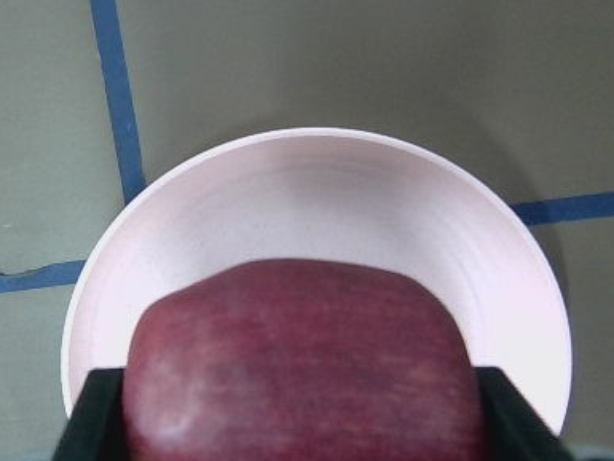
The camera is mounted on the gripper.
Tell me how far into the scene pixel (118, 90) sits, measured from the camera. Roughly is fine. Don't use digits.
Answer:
Twenty-nine centimetres
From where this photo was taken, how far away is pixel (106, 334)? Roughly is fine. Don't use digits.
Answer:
Thirty centimetres
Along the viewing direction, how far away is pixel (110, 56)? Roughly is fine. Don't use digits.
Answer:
Twenty-nine centimetres
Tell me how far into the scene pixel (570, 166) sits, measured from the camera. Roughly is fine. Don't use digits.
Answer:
Thirty centimetres
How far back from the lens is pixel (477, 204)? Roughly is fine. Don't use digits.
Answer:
Twenty-eight centimetres
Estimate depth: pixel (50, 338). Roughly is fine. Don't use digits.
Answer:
Thirty-one centimetres
